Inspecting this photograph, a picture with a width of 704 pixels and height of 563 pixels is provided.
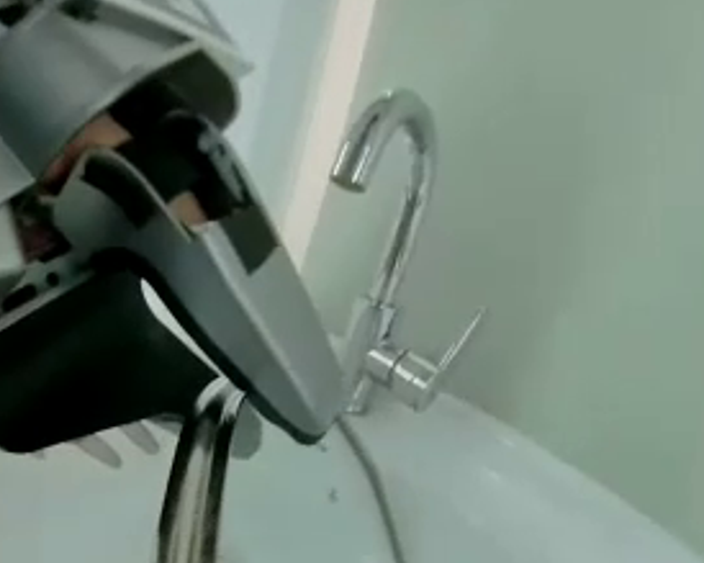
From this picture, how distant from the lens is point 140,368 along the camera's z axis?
4.54 inches

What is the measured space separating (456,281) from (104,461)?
492 mm

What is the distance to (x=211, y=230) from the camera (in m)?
0.11

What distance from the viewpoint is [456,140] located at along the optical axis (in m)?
0.56

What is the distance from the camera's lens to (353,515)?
301 millimetres

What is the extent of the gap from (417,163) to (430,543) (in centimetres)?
29.7

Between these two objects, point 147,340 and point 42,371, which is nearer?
point 42,371

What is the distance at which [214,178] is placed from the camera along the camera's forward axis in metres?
0.12

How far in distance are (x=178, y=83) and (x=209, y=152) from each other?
2.8 cm

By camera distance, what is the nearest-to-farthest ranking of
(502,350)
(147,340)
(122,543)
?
(147,340) < (122,543) < (502,350)

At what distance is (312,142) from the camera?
61.9 cm

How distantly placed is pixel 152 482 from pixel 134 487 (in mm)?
22

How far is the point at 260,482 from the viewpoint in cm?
33.7

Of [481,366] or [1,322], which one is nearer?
[1,322]

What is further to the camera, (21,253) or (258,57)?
(258,57)

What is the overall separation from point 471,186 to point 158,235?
495 mm

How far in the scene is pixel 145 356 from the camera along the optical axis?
117 mm

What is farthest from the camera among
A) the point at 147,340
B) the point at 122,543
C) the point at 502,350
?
the point at 502,350

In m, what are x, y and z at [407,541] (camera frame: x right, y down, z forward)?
(0.059, 0.202, 0.282)

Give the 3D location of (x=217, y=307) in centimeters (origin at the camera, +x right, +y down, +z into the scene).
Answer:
(-4.0, 0.7, 11.4)

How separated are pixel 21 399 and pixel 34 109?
88mm

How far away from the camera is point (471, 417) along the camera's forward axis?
0.38 m

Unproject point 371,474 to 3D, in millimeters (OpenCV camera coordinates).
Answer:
(24, 157, 309)
